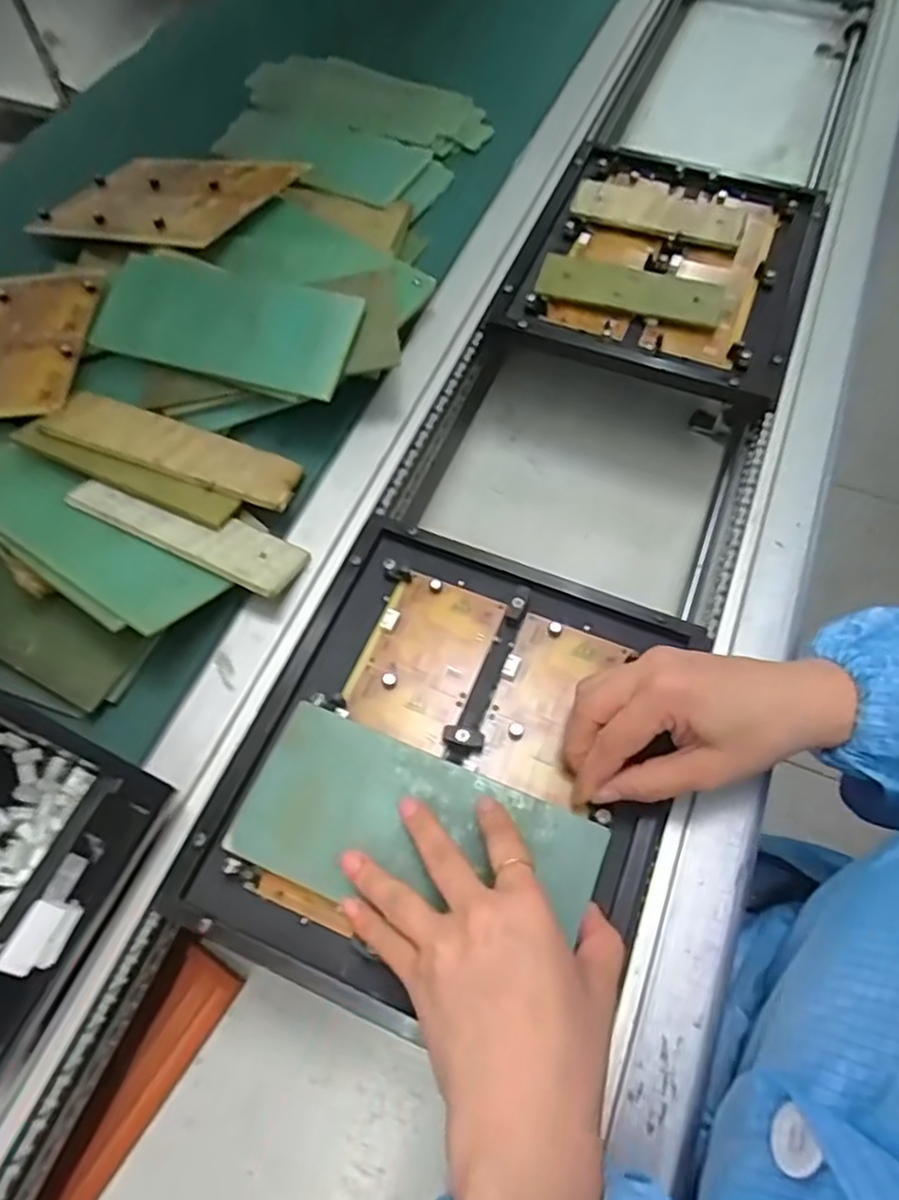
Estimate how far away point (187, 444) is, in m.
0.480
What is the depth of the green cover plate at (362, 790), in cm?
37.4
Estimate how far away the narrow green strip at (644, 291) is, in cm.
58.3
